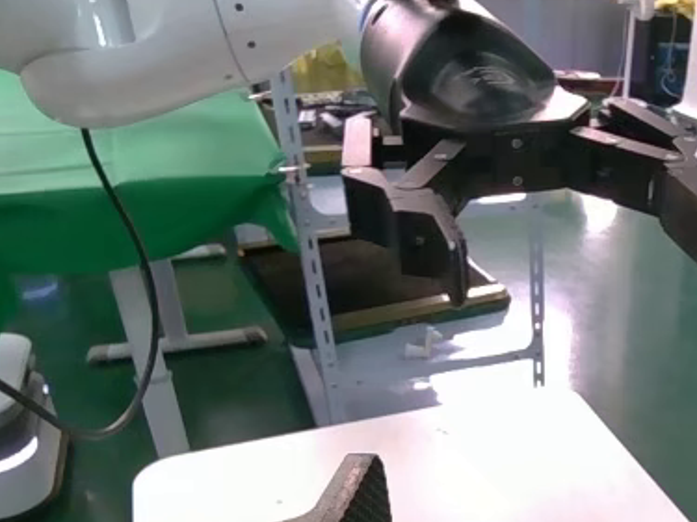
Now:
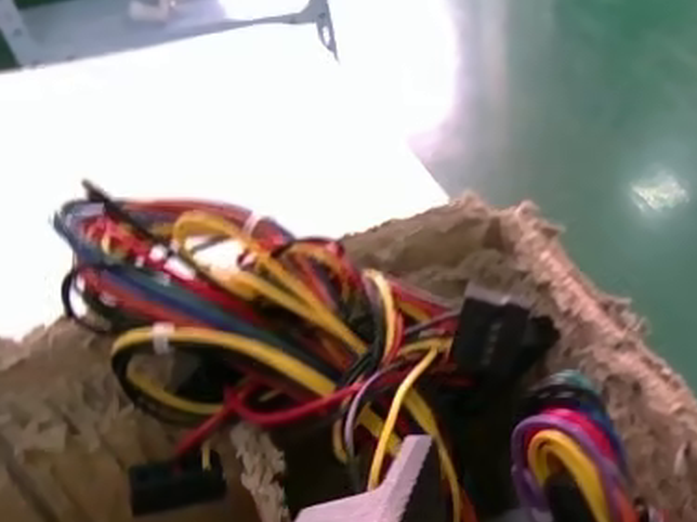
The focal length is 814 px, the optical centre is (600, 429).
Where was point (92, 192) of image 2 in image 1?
out of view
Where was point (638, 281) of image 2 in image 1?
out of view
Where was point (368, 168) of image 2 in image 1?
[637, 499]
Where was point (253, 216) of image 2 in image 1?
out of view
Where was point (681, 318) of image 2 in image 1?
out of view
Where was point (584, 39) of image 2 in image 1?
out of view
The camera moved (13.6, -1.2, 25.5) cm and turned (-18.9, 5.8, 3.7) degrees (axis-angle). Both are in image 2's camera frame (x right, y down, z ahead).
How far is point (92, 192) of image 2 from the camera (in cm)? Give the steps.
Match in image 1: out of view, so can't triangulate
Depth ≈ 18.9 cm
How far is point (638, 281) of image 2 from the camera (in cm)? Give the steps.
Match in image 1: out of view, so can't triangulate
Depth ≈ 162.7 cm
